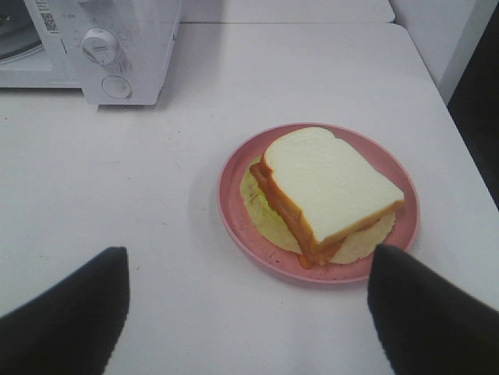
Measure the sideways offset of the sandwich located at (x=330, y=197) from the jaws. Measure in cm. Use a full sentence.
Relative to the jaws, the side-to-side position of the sandwich located at (x=330, y=197) is 8.3 cm to the right.
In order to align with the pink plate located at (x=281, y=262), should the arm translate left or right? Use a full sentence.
With the gripper as reference, the pink plate located at (x=281, y=262) sits to the right.
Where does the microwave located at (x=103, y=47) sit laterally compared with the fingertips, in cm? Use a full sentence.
With respect to the gripper tips, the lateral displacement of the microwave located at (x=103, y=47) is 15.6 cm to the left.
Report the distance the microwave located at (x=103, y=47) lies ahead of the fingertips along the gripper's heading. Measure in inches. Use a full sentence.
For the fingertips to be even with the microwave located at (x=103, y=47), the arm must advance 14.3 in.
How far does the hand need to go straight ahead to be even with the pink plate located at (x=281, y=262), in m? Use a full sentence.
Counting only the direction the gripper points, the pink plate located at (x=281, y=262) is ahead of the jaw tips by 0.224 m.
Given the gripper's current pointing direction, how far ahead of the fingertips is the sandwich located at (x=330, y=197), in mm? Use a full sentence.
For the fingertips to be even with the sandwich located at (x=330, y=197), the arm must advance 239 mm.
